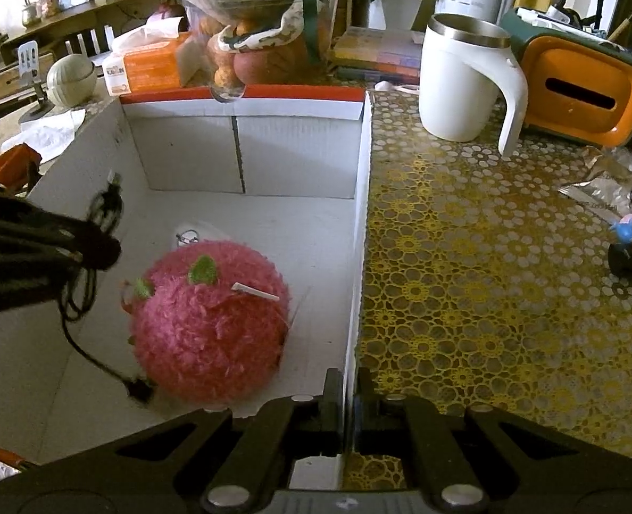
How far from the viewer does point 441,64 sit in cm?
35.5

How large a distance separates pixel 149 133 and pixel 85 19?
1795 mm

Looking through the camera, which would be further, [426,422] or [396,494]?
[426,422]

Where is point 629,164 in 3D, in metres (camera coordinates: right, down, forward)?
(0.363, -0.118, 0.352)

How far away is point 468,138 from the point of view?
409mm

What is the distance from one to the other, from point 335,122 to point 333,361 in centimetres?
17.1

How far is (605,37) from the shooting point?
0.329 meters

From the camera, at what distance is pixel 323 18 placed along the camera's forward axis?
0.413 m

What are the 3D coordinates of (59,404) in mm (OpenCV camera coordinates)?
(-174, 94, 212)

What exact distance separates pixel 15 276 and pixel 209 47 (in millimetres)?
509

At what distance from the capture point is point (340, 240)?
31.1 centimetres

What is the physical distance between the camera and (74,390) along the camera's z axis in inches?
8.79

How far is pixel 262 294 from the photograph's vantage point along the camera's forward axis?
0.199 metres

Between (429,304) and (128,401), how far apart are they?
21.6cm

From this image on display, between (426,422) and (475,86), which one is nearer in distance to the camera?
(426,422)

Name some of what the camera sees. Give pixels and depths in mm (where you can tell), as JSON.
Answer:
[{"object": "white mug", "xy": [462, 80], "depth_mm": 351}, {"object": "tissue pack", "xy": [148, 61], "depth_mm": 477}, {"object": "pink fluffy ball", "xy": [208, 332], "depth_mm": 184}, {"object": "cable", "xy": [83, 301]}, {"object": "white cardboard box", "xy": [296, 152], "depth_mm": 310}]

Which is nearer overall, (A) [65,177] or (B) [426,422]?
(B) [426,422]

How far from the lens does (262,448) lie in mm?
66
